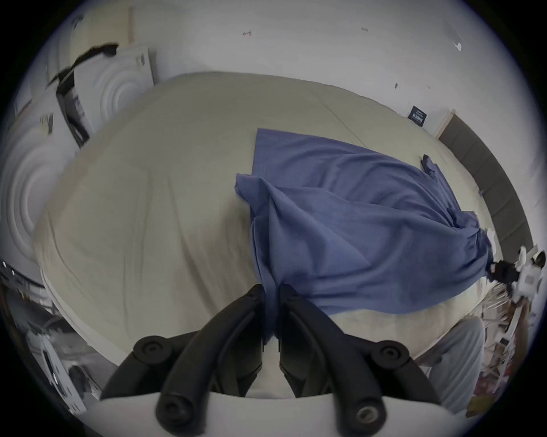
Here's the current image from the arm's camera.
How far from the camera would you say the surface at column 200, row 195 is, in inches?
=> It's roughly 8.2in from the lens.
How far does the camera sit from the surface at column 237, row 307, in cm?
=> Around 7.8cm.
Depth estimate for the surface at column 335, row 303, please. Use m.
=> It's 0.150m away.
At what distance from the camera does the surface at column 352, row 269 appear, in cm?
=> About 16.7cm from the camera.
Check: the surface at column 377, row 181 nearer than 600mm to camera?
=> yes
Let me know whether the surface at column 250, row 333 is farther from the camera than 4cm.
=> yes
